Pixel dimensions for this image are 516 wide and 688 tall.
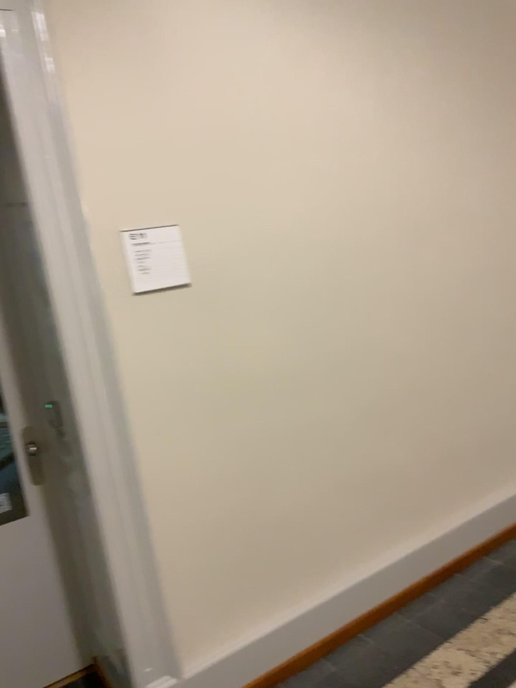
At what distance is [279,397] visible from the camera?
220 cm

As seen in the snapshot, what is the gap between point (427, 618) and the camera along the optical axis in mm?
2342

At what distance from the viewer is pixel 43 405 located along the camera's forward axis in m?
2.34

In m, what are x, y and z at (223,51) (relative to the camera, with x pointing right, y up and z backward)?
(-0.12, 1.05, -2.09)

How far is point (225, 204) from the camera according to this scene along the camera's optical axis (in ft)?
6.87

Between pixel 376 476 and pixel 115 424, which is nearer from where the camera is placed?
pixel 115 424

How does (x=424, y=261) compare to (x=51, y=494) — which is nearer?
(x=51, y=494)

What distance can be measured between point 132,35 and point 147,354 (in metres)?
1.07

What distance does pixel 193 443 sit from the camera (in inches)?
79.3

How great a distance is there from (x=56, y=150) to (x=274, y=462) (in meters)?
1.33

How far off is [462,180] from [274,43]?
3.74 ft

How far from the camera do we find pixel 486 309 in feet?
9.30

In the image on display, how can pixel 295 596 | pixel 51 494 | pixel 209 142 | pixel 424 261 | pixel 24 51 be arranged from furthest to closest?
pixel 424 261 > pixel 51 494 > pixel 295 596 > pixel 209 142 > pixel 24 51

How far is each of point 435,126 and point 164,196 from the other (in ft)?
4.70

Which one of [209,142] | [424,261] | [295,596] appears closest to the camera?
[209,142]

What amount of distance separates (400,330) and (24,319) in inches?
62.8

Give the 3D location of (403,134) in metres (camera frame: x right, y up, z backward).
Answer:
(0.66, 0.90, -2.56)

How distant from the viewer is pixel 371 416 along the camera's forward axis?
95.9 inches

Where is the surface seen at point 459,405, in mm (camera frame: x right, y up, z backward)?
(968, -331, -2723)

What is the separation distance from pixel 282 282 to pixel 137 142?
73cm

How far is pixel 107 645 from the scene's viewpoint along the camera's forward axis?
2.37 m

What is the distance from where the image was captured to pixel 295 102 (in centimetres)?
226
